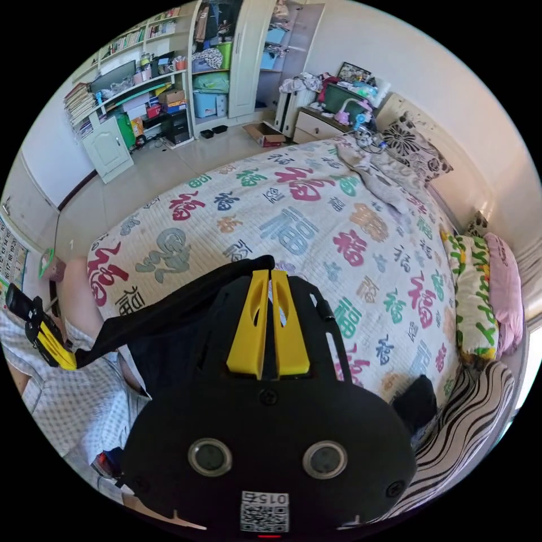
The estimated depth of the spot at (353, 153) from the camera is 78.0 centimeters.
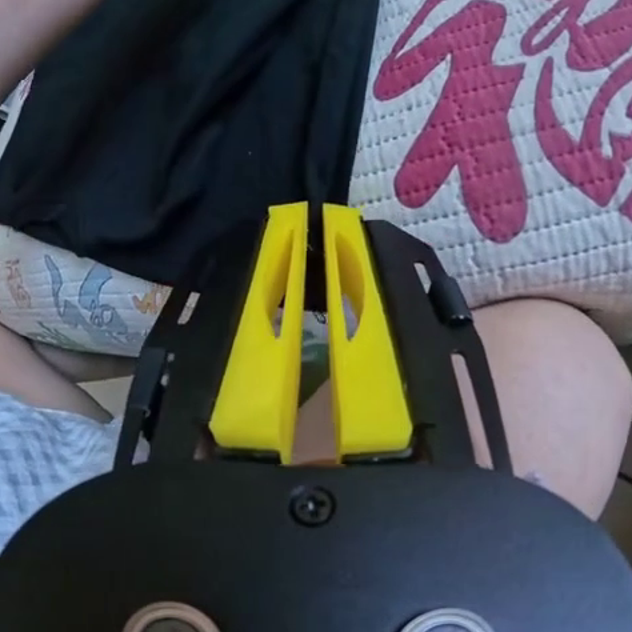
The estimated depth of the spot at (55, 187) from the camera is 32.1 centimeters.
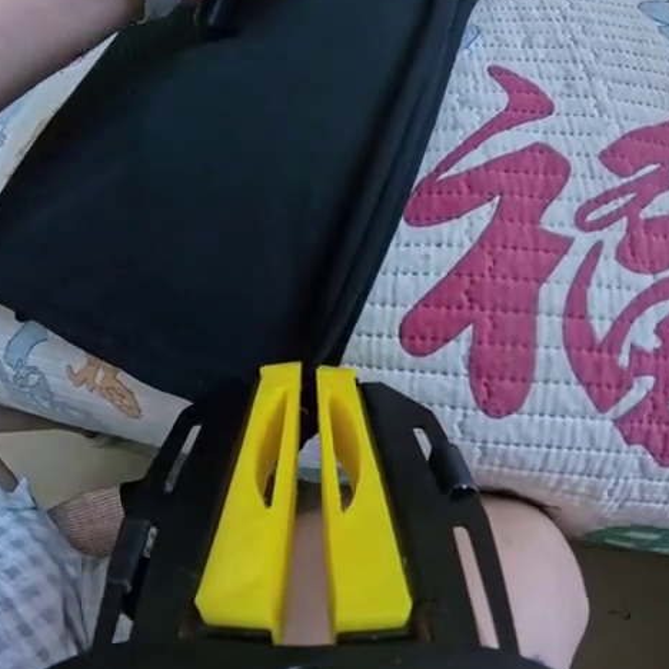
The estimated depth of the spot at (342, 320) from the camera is 18.3 centimeters.
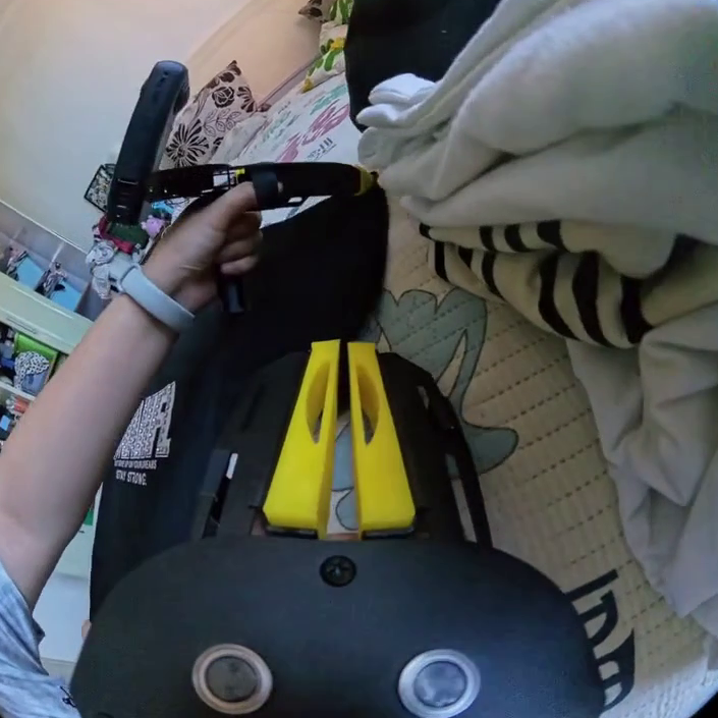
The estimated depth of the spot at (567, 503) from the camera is 11.7 centimeters.
